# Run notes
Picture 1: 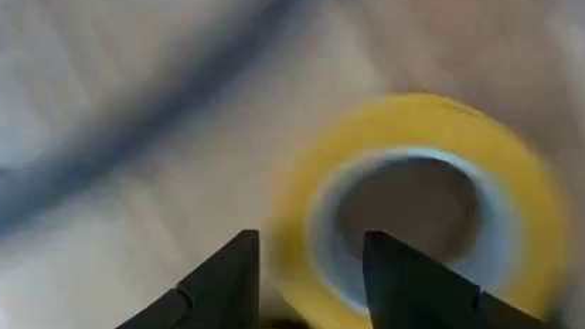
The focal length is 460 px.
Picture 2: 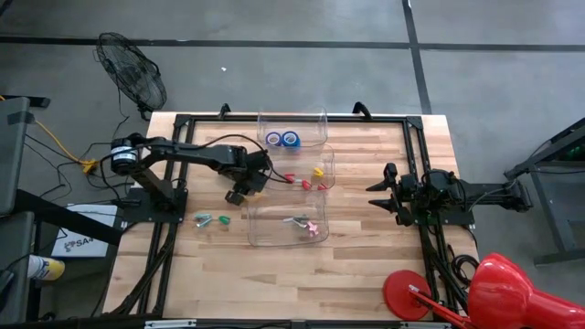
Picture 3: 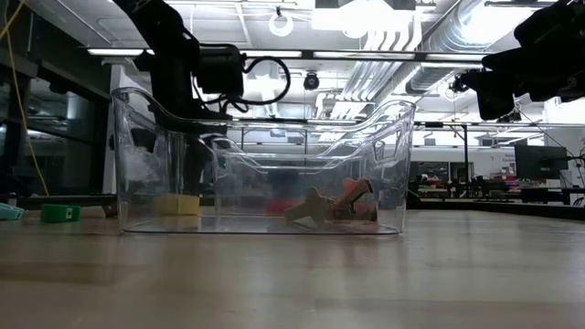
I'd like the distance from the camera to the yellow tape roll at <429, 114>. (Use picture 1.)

approx. 12.1cm

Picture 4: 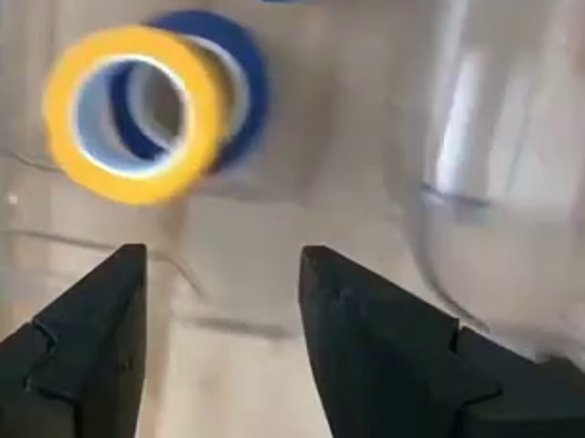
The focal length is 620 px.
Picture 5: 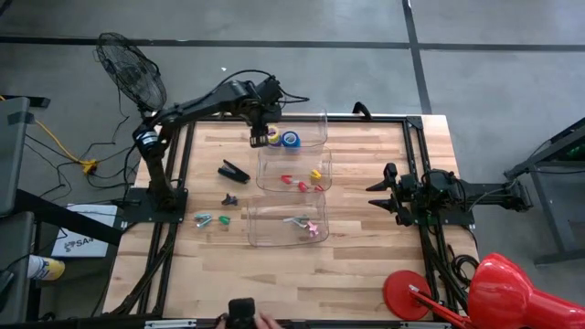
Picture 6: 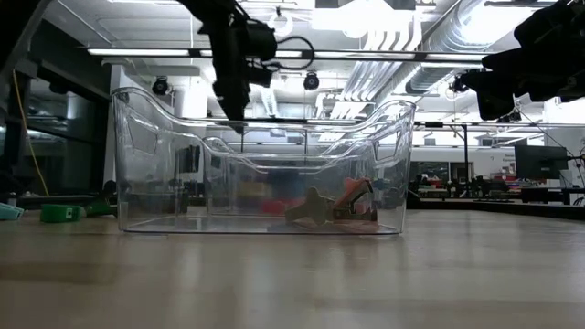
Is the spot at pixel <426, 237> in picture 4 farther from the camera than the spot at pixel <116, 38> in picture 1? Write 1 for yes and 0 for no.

1

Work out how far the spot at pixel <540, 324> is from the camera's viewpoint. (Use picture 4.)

approx. 29.0cm

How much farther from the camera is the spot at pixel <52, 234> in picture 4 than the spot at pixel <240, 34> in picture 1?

13.7cm

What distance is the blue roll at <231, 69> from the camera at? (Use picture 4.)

approx. 22.0cm

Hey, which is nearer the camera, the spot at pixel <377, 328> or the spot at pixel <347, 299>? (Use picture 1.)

the spot at pixel <377, 328>

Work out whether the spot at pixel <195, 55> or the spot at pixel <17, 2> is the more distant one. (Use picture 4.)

the spot at pixel <17, 2>

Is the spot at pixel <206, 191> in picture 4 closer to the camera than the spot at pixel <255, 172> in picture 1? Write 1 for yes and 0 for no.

0

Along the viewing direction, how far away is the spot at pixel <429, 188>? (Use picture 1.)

approx. 14.0cm

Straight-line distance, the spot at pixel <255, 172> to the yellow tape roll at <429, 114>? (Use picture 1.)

approx. 5.3cm

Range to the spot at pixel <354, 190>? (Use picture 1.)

approx. 14.2cm

